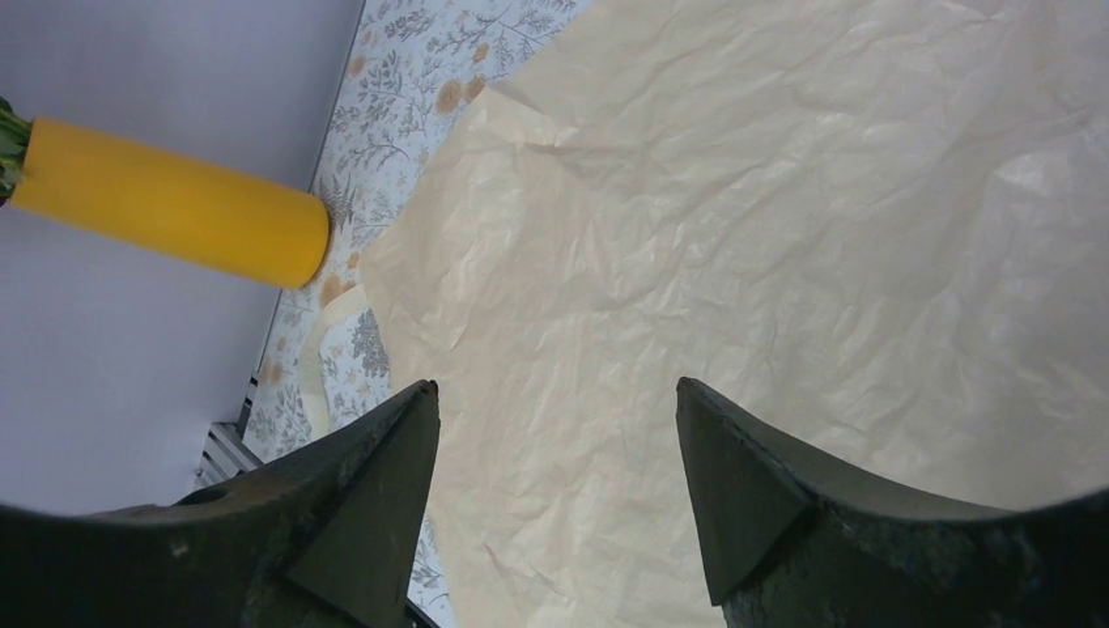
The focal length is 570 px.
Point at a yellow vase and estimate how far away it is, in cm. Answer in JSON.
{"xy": [120, 189], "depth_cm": 52.2}
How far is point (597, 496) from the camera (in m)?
0.387
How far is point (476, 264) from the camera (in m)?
0.504
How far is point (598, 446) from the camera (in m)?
0.395
